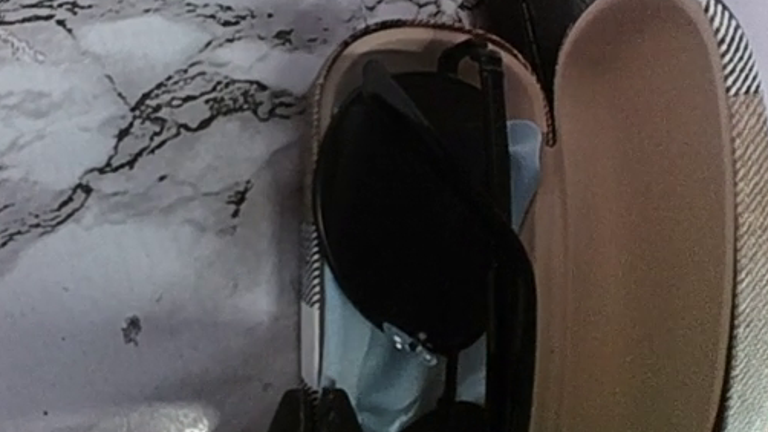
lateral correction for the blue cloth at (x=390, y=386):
Right
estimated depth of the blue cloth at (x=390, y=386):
9.6 centimetres
